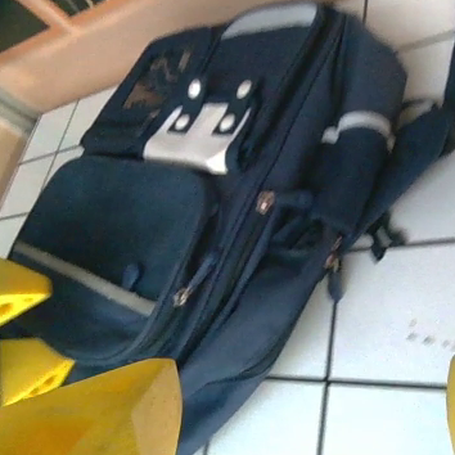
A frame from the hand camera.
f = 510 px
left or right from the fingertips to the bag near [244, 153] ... left
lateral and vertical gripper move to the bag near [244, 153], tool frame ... left by 0.045 m / down by 0.070 m
